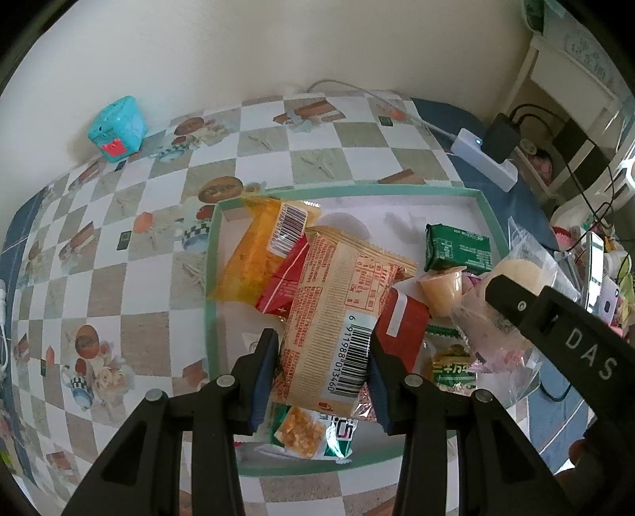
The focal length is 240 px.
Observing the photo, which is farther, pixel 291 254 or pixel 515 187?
pixel 515 187

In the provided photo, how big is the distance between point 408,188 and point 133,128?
41.6 cm

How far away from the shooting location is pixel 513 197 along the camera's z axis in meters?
0.274

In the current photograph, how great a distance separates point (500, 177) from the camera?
0.267 metres

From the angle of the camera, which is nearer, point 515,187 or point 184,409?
point 184,409

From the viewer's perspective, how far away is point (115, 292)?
0.200 meters

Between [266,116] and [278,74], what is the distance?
0.091 metres

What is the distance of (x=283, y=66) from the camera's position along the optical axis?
28.2 centimetres

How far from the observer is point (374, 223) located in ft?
0.773

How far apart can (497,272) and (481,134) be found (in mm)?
400

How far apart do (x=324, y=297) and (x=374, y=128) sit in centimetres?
30.5

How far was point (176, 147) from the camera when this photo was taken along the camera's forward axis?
0.283m

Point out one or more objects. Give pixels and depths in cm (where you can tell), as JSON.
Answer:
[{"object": "checkered cloth", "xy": [131, 246], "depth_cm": 22.1}, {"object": "red packet", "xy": [401, 330], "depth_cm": 17.0}, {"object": "teal toy box", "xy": [117, 129]}, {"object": "barcode", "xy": [351, 357], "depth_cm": 9.4}, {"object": "jelly cup", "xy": [443, 289], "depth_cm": 18.1}, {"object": "orange packet", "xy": [258, 246], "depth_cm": 17.1}]

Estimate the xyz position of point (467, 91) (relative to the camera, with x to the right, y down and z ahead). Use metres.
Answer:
(0.317, -0.381, 0.328)

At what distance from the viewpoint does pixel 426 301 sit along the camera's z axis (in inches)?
8.03

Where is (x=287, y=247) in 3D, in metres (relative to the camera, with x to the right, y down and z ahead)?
(-0.021, -0.018, 0.179)

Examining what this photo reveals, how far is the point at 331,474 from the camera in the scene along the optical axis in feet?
0.495

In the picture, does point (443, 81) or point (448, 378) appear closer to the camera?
point (448, 378)
